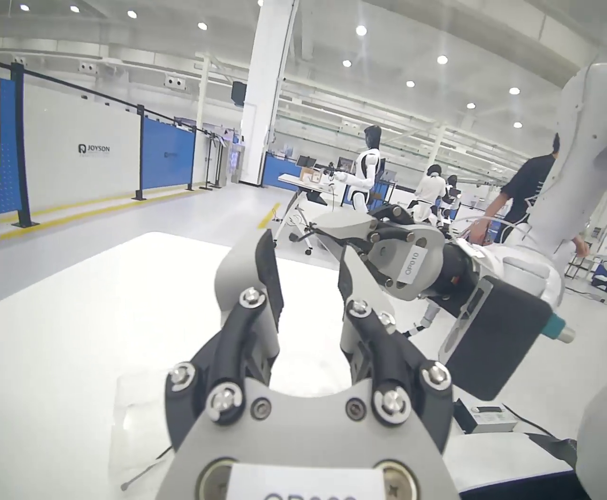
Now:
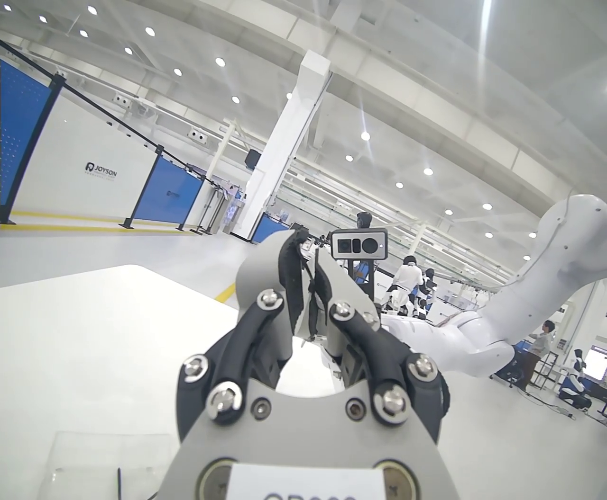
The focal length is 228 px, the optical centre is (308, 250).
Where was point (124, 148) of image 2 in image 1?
[107, 119]
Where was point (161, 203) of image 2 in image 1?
[163, 167]
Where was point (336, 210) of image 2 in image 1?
[343, 131]
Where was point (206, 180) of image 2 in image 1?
[197, 130]
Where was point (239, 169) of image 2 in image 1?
[228, 108]
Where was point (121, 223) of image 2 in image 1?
[133, 197]
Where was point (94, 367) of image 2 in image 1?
[137, 321]
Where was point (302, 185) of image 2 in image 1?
[300, 110]
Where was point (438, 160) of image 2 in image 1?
[453, 43]
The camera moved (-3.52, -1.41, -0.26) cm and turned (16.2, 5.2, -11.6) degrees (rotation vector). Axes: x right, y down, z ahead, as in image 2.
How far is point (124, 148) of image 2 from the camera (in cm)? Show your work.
Same point in image 1: (107, 119)
Lens distortion: too large to triangulate
Estimated depth ~ 218.1 cm
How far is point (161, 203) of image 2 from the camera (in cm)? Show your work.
Same point in image 1: (163, 167)
Lens distortion: small
Without the rotation = (163, 167) rotated by (-16.2, -5.2, 11.6) degrees = (158, 203)
Disparity in x = 158 - 161 = -3 px, too small to triangulate
Estimated depth ~ 314.1 cm
